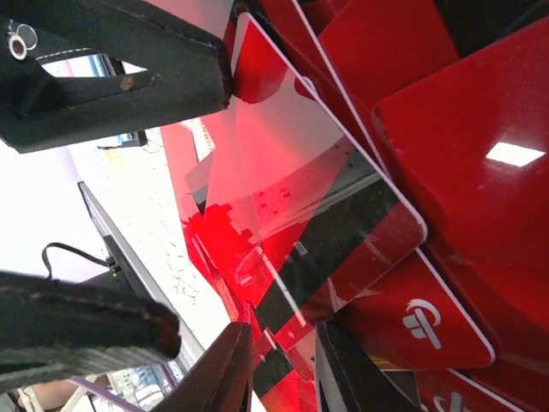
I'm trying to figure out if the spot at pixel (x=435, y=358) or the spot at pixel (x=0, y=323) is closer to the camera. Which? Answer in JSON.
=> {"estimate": "spot at pixel (x=0, y=323)"}
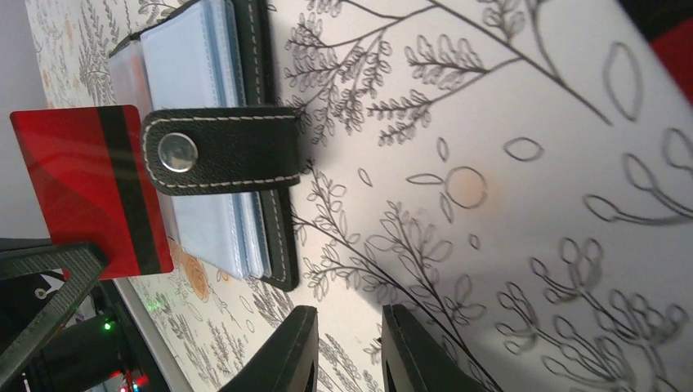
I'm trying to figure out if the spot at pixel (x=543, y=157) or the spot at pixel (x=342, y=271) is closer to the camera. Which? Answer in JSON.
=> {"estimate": "spot at pixel (x=543, y=157)"}
